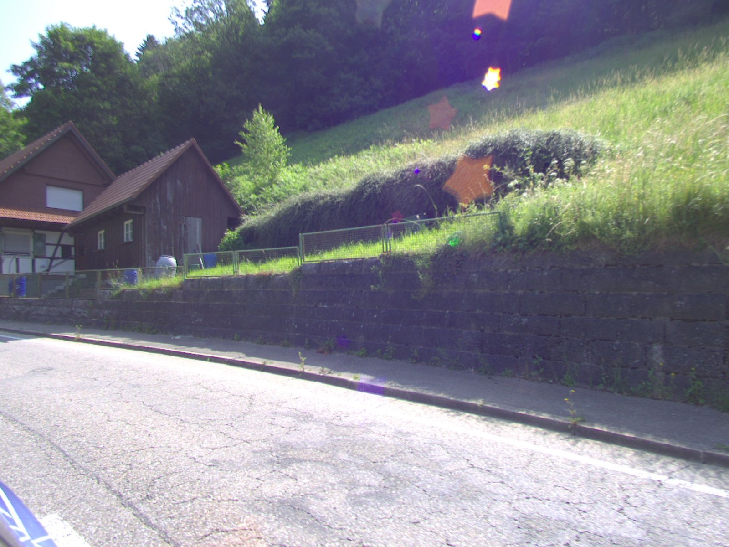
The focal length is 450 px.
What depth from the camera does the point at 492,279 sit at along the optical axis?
6.76 metres

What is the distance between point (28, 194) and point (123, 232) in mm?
7455

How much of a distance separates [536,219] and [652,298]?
1.84 metres

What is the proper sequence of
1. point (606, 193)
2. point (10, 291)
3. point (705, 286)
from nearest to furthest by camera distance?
point (705, 286) → point (606, 193) → point (10, 291)

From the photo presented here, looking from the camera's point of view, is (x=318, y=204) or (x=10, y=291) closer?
(x=318, y=204)

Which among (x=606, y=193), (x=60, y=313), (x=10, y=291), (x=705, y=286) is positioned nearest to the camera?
(x=705, y=286)

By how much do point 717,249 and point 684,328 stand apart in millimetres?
930

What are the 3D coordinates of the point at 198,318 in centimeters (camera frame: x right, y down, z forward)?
(-413, 110, 1132)

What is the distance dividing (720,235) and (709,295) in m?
0.65

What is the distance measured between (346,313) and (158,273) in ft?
27.2

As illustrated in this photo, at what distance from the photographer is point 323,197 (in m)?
14.4

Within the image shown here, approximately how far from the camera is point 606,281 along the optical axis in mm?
5692

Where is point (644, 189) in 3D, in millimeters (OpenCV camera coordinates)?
(3638, -1059, 5894)

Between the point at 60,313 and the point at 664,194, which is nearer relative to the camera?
the point at 664,194

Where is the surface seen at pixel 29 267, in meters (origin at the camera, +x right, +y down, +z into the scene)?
(-15.09, -0.27, 20.51)

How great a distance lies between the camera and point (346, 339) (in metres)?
8.48

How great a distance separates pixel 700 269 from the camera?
16.7 ft

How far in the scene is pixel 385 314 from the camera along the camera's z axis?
795cm

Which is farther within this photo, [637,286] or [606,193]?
[606,193]

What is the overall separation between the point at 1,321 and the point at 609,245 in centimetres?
2034

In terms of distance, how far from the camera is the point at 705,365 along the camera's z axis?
4.90 metres

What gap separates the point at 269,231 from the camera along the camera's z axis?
1591 cm

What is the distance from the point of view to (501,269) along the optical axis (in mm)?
6707
